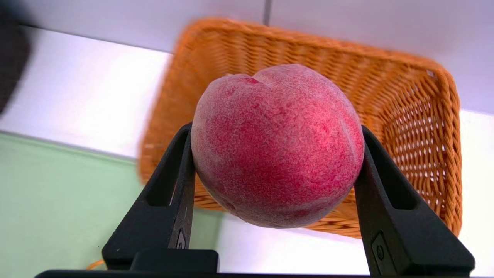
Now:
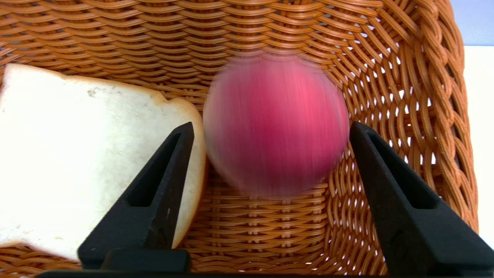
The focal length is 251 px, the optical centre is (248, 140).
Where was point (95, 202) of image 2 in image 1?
hidden
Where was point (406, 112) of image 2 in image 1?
[431, 128]
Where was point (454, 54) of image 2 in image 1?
[455, 104]
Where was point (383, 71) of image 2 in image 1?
[420, 109]
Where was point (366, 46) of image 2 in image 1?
[412, 96]
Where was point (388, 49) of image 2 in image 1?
[424, 98]
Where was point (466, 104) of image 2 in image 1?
[458, 125]
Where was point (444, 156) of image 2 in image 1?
[447, 144]
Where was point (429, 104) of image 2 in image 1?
[442, 124]
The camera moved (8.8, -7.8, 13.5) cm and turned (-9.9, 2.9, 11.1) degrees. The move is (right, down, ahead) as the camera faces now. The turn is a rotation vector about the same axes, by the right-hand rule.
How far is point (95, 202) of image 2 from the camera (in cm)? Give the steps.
Same point in image 1: hidden, so can't triangulate
Estimated depth ≈ 14.3 cm
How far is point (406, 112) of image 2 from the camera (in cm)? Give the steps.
Same point in image 1: (431, 128)
Lens distortion: small
Corrected for the turn = (431, 128) rotated by (9.9, -2.9, -11.1) degrees = (408, 51)
Disparity in y = 51 − 112 = -61 px
Pixels from centre = 51 − 140 = -89 px
Depth = (focal length × move down − pixels from centre × move ahead) ÷ disparity = (251 × (-7.8) − (-89) × 13.5) ÷ (-61) = (-1957.8 − (-1201.5)) ÷ (-61) = -756.3 ÷ (-61) = 12.4 cm
